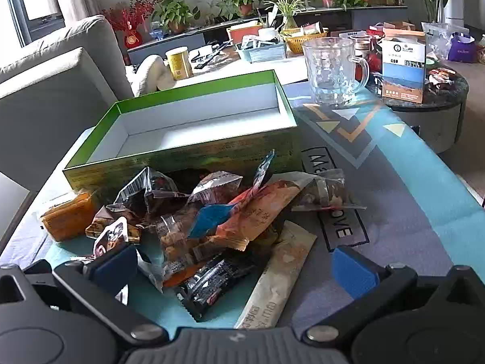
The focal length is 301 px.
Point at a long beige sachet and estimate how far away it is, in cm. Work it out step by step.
Pixel: (273, 281)
Edge pixels: (261, 274), (292, 289)
Size in pixels = sqrt((292 - 261)**2 + (289 - 274)**2) = 34 px
Physical size ~ 2.6 cm
Depth = focal length * physical size / size in pixels = 301 * 2.6 / 34 = 23.0 cm
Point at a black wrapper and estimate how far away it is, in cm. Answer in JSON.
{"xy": [214, 281], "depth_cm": 21.8}
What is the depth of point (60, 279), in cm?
7.3
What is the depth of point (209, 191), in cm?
26.4
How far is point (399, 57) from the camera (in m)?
0.736
